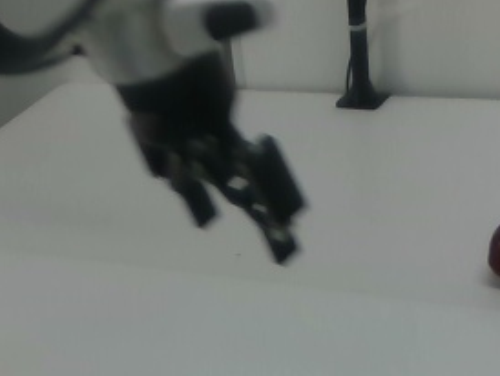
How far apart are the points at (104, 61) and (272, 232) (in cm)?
16.7
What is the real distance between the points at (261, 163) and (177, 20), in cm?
10.7
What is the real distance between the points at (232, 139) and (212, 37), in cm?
8.3
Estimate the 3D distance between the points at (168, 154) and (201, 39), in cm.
11.6
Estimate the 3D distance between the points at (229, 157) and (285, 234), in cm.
7.1
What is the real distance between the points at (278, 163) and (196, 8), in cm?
11.6
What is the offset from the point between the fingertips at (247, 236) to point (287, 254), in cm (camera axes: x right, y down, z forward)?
2.6, 1.7, -4.9
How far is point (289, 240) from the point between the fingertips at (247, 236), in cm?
5.9
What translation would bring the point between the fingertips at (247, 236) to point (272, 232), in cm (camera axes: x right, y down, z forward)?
1.5, 0.2, -5.7
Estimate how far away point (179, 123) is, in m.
0.708
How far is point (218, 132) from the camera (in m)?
0.719
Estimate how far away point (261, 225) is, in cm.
75.2
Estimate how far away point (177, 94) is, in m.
0.695
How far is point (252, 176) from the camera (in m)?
0.710
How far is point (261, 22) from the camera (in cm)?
66.1
